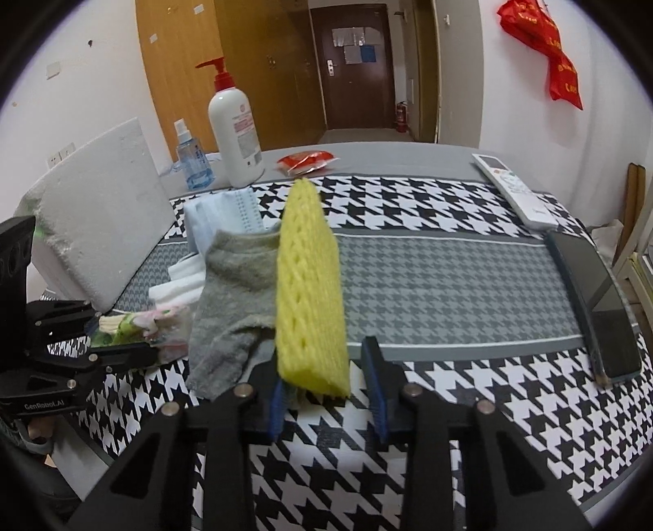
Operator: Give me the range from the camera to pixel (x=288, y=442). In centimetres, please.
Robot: 10.8 centimetres
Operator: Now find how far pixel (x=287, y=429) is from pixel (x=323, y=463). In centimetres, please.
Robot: 2.7 centimetres
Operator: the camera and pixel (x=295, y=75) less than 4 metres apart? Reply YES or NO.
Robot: YES
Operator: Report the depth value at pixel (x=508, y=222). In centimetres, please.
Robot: 20.8 centimetres
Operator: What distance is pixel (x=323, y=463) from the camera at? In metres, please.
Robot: 0.099 metres
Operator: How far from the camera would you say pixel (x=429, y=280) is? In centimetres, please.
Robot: 17.1 centimetres
